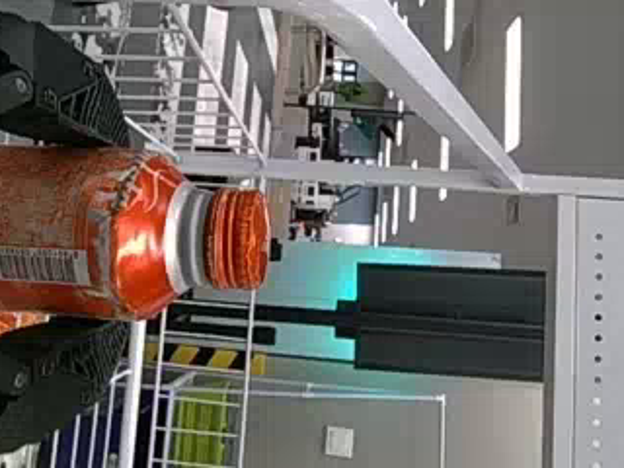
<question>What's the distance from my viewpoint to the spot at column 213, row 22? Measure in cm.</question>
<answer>334.0 cm</answer>
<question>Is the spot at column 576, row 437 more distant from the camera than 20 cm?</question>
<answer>Yes</answer>
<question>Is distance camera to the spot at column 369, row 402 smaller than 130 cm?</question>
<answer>No</answer>
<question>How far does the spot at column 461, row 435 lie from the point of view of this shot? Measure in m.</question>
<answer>1.925 m</answer>
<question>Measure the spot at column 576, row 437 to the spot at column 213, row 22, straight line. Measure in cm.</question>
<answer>367.4 cm</answer>
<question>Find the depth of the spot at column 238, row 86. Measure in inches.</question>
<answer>167.9 in</answer>
